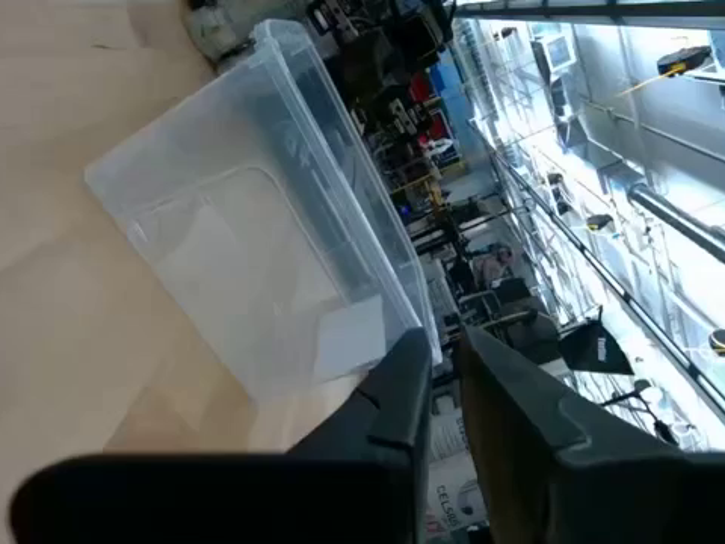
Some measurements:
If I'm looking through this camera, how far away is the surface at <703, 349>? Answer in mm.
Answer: roughly 3993 millimetres
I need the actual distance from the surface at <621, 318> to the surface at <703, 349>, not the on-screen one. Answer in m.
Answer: roughly 0.86 metres
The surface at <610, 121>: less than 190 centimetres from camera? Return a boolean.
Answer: false
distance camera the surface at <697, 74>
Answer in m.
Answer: roughly 2.70 metres
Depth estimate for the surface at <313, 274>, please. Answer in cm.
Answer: roughly 31 centimetres
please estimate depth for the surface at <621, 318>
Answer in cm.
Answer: roughly 478 centimetres
